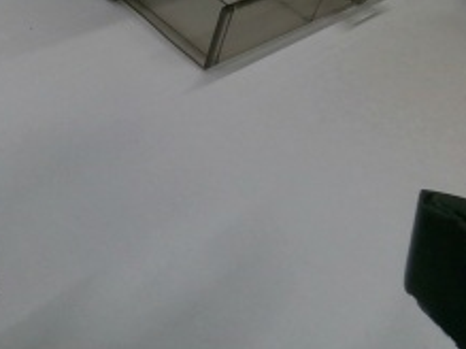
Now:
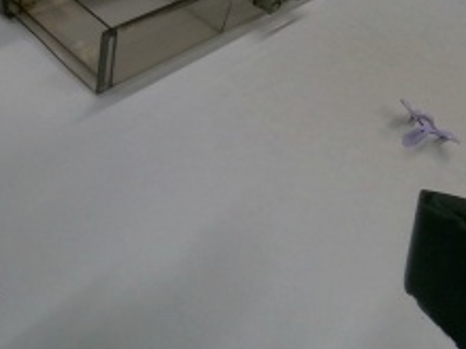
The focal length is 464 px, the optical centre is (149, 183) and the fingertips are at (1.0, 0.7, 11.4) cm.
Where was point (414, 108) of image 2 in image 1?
out of view
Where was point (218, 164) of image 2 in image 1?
[322, 136]
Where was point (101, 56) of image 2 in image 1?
[216, 31]
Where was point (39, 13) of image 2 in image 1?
out of view
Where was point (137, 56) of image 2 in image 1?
[241, 36]
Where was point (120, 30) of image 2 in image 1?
[236, 7]
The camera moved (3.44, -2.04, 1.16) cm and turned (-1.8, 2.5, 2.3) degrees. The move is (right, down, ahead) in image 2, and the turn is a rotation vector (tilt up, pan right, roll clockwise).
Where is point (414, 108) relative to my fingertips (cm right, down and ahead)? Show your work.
Match in image 1: out of view, so can't triangulate
Estimated depth ≈ 21.2 cm
Right of the camera = (x - centre x) × depth / focal length = (414 - 149) × 21.2 / 464 = 12.1 cm
Down from the camera = (y - centre y) × depth / focal length = (108 - 183) × 21.2 / 464 = -3.4 cm
Offset = (right, down, depth) - fingertips = (12.1, -3.4, 21.2) - (1.0, 0.7, 11.4) = (11.1, -4.1, 9.8) cm
Between the fingers? no
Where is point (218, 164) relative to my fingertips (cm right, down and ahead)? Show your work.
Match in image 1: (322, 136)
Lens distortion: small
Corrected for the turn = (322, 136) rotated by (1.8, -2.5, -2.3) degrees = (298, 116)
Parallax in x = 298 - 218 = 80 px
Pixels from centre = 298 - 149 = 149 px
Depth = (focal length × move right - pixels from centre × move ahead) / parallax = (464 × 3.44 - 149 × 1.16) / 80 = (1596.16 - 172.84) / 80 = 1423.32 / 80 = 17.8 cm
Right of the camera = (x - centre x) × depth / focal length = (218 - 149) × 17.8 / 464 = 2.6 cm
Down from the camera = (y - centre y) × depth / focal length = (164 - 183) × 17.8 / 464 = -0.7 cm
Offset = (right, down, depth) - fingertips = (2.6, -0.7, 17.8) - (1.0, 0.7, 11.4) = (1.6, -1.4, 6.4) cm
Between the fingers? no
